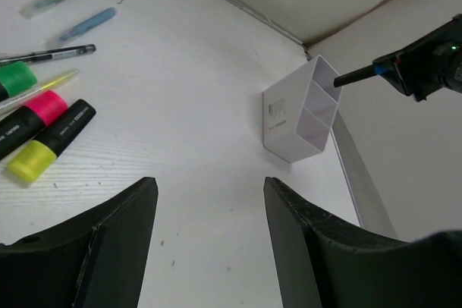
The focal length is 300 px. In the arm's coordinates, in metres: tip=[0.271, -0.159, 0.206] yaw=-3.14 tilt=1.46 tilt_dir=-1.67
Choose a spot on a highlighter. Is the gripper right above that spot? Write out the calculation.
Highlighter: pixel (48, 146)
Where the gripper would land: (74, 247)
Offset right in the image ≈ -0.050 m
Offset up in the image ≈ 0.083 m
Image right, in the arm's axes = (cos(yaw), sin(yaw)) = (cos(-3.14), sin(-3.14)) = (-1.000, -0.002)
Image up, in the arm's axes = (-sin(yaw), cos(yaw)) = (0.002, -1.000)
Move = offset right · image right + offset up · image up = -0.050 · (-1.000, -0.002) + 0.083 · (0.002, -1.000) = (0.050, -0.083) m
New position = tip + move = (0.271, -0.159) + (0.050, -0.083) = (0.321, -0.242) m
Length of the move = √(0.050² + (-0.083)²) = 0.097 m
Lined up (within 0.02 m)? 0.097 ≥ 0.02, so no
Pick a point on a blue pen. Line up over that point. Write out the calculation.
Blue pen: pixel (105, 15)
Where the gripper would land: (74, 247)
Offset right in the image ≈ -0.036 m, ignoring height (the point only appears right of the landing spot because of the viewpoint)
Offset up in the image ≈ 0.291 m
Image right, in the arm's axes = (cos(yaw), sin(yaw)) = (cos(-3.14), sin(-3.14)) = (-1.000, -0.002)
Image up, in the arm's axes = (-sin(yaw), cos(yaw)) = (0.002, -1.000)
Move = offset right · image right + offset up · image up = -0.036 · (-1.000, -0.002) + 0.291 · (0.002, -1.000) = (0.037, -0.291) m
New position = tip + move = (0.271, -0.159) + (0.037, -0.291) = (0.308, -0.450) m
Length of the move = √(0.037² + (-0.291)²) = 0.293 m
Lined up to begin with (within 0.02 m)? 0.293 ≥ 0.02, so no
